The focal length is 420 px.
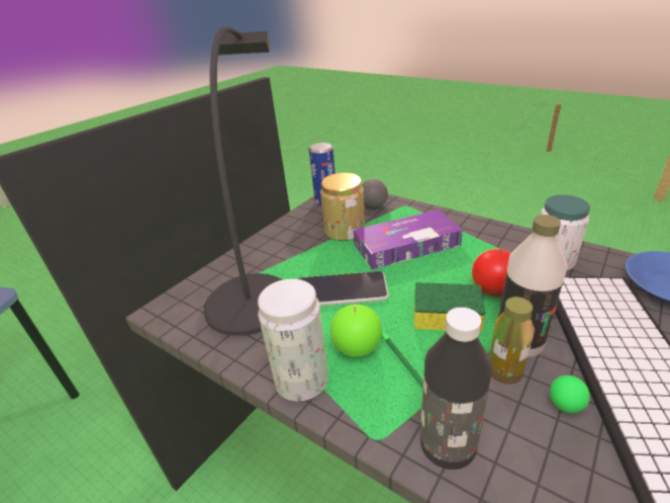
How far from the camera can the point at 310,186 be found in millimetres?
2802

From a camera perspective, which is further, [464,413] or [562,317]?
[562,317]

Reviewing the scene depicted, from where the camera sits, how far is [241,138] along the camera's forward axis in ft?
3.43

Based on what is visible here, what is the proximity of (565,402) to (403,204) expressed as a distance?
56.9 cm

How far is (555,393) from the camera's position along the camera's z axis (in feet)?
1.59

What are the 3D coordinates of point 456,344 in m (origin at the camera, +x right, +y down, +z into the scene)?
(0.109, 0.083, 0.375)

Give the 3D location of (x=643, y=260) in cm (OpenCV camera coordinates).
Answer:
(52.5, 1.5, 69.4)

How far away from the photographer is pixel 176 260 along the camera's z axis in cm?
99.4

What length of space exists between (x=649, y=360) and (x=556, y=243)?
0.21m

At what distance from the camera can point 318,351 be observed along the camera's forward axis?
20.05 inches

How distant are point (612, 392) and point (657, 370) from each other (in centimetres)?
7.8

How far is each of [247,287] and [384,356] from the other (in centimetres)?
24.3

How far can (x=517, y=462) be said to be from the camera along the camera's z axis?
451mm

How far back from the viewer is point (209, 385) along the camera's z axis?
119.9cm

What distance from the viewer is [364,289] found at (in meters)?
0.70

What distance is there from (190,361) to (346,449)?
0.912 feet

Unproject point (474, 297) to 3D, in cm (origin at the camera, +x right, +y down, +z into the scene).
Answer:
(20.7, 6.7, 61.8)

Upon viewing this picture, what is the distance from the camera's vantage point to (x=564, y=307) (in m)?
0.62

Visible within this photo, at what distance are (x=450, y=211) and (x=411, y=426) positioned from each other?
53.9 centimetres
